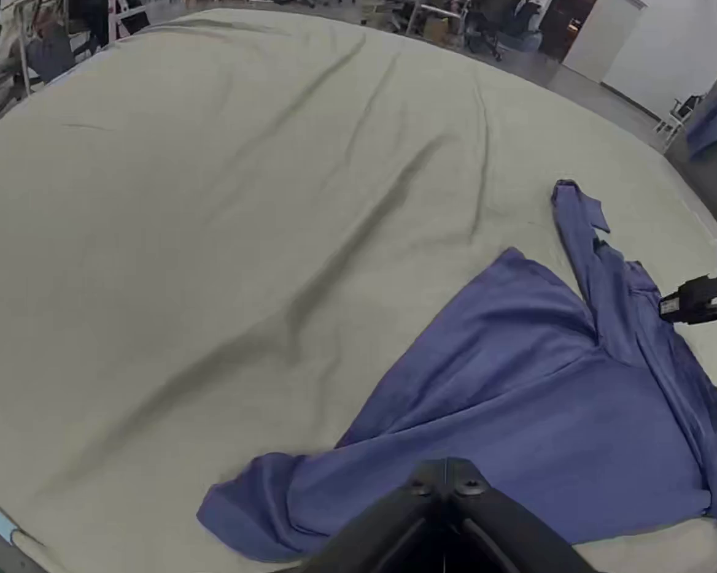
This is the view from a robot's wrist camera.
<question>In terms of distance from the camera, by what margin does the spot at pixel (356, 56) exceed the spot at pixel (503, 442)? A rough figure will do. Write numbers in words.</question>
<answer>Fifty-one centimetres</answer>
<question>depth of the spot at pixel (596, 491)
A rough figure will do. Write numbers in words.</question>
<answer>Twenty-one centimetres</answer>
<question>checking depth order, the spot at pixel (312, 15) or the spot at pixel (232, 135) nearer the camera?</question>
<answer>The spot at pixel (232, 135)</answer>
<question>When you look at this photo, can you tell me which of the two, the spot at pixel (592, 272) or the spot at pixel (307, 50), is positioned farther away from the camera that took it?</question>
<answer>The spot at pixel (307, 50)</answer>
<question>How far would I have to move to get from the spot at pixel (307, 50) to the spot at pixel (503, 442) in a straight line? A rough figure will do. Write numbers in words.</question>
<answer>Eighty-seven centimetres</answer>
